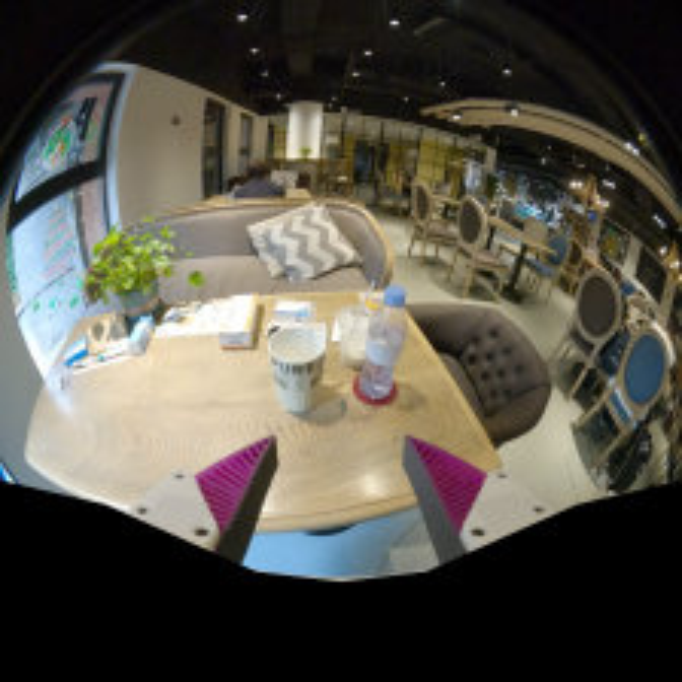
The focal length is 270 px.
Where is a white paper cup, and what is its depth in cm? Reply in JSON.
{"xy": [290, 376], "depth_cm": 38.9}
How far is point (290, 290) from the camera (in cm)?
126.0
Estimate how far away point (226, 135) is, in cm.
319.8
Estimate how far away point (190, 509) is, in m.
0.067
